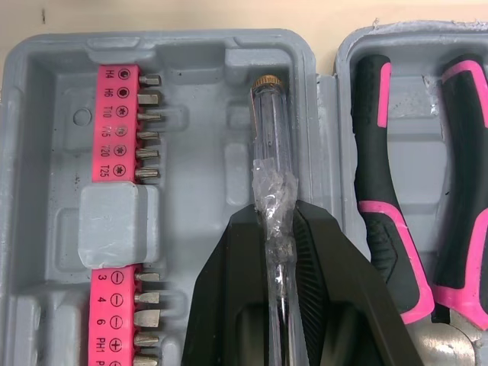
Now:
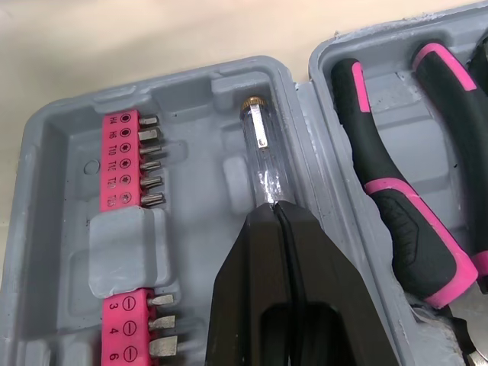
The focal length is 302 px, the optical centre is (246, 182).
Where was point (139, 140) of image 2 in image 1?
[137, 104]
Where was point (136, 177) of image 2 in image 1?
[132, 148]
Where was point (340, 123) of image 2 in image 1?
[353, 131]
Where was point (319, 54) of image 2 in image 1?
[351, 44]
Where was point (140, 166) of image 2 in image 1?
[137, 135]
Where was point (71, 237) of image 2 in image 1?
[58, 193]
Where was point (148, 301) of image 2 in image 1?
[135, 276]
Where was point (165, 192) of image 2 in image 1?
[161, 166]
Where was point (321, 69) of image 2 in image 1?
[348, 62]
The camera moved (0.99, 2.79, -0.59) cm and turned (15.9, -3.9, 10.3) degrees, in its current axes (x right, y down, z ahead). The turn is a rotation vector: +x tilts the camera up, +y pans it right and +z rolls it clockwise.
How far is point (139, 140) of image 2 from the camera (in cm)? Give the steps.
Same point in image 1: (137, 104)
Lens distortion: small
With the camera's turn undone = (137, 104) rotated by (-15.9, 3.9, -10.3) degrees = (158, 208)
Shift in y = 208 − 140 = 68 px
Pixels from centre = 208 − 182 = 26 px
Depth = (focal length × move down − pixels from centre × move ahead) ÷ shift = (302 × 2.79 − 26 × (-0.59)) ÷ 68 = (842.58 − (-15.34)) ÷ 68 = 857.92 ÷ 68 = 12.6 cm
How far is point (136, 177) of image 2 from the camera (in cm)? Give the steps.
Same point in image 1: (132, 148)
Lens distortion: small
With the camera's turn undone = (132, 148) rotated by (-15.9, 3.9, -10.3) degrees = (157, 251)
Shift in y = 251 − 177 = 74 px
Pixels from centre = 251 − 182 = 69 px
Depth = (focal length × move down − pixels from centre × move ahead) ÷ shift = (302 × 2.79 − 69 × (-0.59)) ÷ 74 = (842.58 − (-40.71)) ÷ 74 = 883.29 ÷ 74 = 11.9 cm
